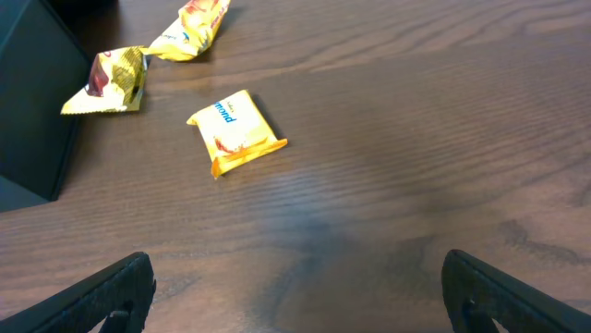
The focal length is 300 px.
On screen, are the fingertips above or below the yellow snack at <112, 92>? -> below
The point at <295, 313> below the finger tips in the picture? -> yes
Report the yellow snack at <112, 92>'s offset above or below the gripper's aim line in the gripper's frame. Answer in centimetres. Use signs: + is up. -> 2.1
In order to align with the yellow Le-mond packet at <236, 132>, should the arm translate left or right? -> left
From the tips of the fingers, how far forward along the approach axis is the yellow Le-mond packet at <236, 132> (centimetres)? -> 14.7
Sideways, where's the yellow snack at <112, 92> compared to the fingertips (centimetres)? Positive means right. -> -15.9
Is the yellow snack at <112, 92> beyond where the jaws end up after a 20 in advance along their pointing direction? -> no
